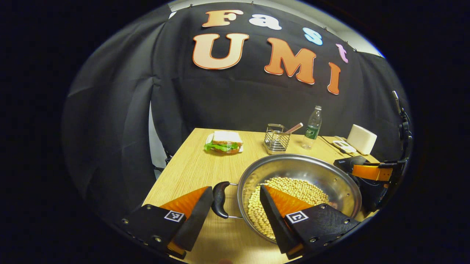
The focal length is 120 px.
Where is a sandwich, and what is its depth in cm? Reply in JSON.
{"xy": [226, 143], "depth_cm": 39.3}
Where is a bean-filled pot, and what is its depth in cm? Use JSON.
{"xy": [294, 166], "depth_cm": 27.2}
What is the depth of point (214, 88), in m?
0.628
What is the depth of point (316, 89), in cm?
60.6
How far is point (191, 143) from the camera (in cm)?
43.0
